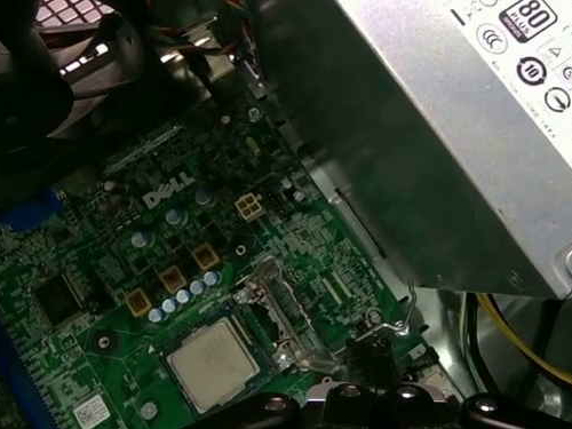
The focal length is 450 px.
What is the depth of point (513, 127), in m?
0.095
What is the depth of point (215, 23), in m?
0.209
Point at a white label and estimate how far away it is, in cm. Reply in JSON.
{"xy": [92, 413], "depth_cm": 20.3}
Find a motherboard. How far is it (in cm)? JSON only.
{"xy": [193, 279], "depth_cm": 21.7}
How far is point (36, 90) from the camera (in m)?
0.130
